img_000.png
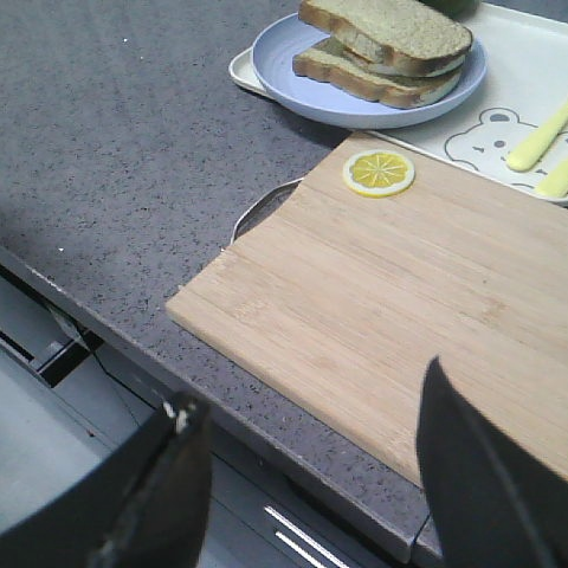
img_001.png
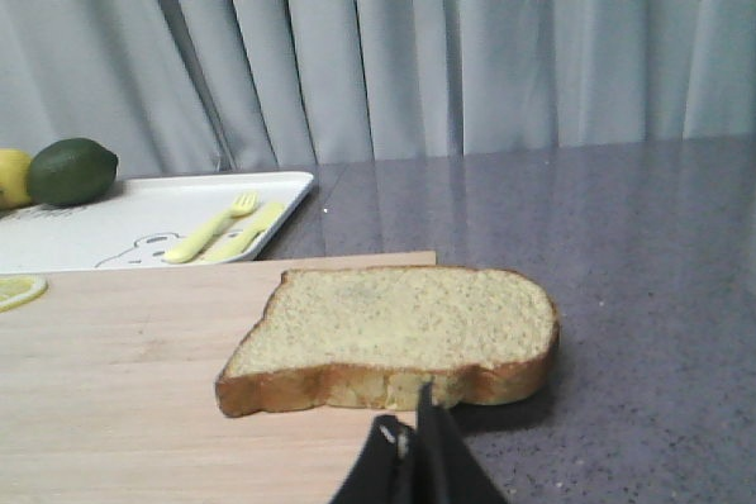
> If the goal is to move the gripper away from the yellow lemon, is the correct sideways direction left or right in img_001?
right
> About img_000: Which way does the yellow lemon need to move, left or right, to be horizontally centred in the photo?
left
